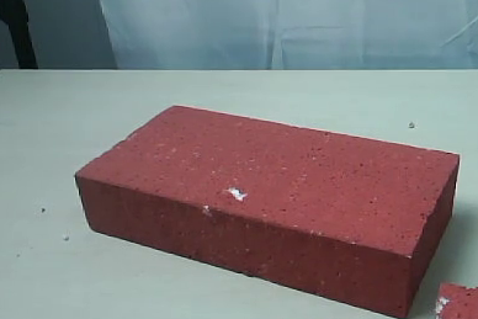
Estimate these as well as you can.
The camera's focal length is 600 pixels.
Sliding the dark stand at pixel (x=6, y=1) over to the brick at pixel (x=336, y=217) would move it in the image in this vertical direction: down.
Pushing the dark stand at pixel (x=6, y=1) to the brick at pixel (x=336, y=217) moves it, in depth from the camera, closer
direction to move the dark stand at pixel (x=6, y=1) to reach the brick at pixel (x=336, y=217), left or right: right
